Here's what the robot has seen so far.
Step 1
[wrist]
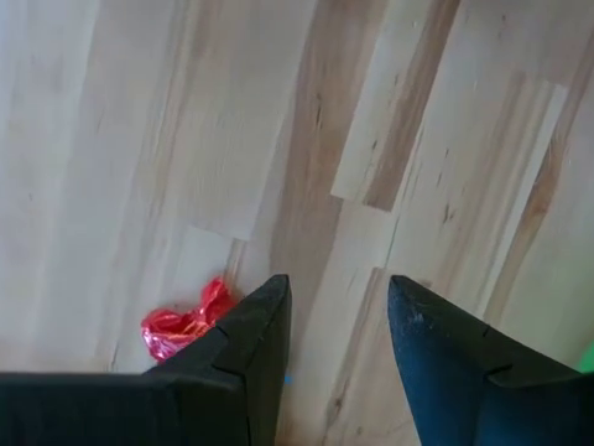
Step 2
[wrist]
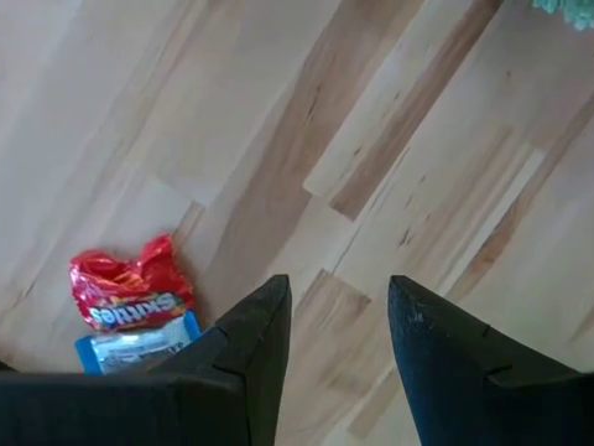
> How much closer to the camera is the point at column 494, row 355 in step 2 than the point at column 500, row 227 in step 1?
8.3 inches
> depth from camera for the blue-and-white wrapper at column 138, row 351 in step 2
approx. 10.5 inches
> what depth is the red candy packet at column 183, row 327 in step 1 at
approx. 10.8 inches
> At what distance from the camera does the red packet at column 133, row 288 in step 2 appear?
approx. 10.2 inches
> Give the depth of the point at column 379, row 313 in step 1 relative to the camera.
approx. 11.3 inches
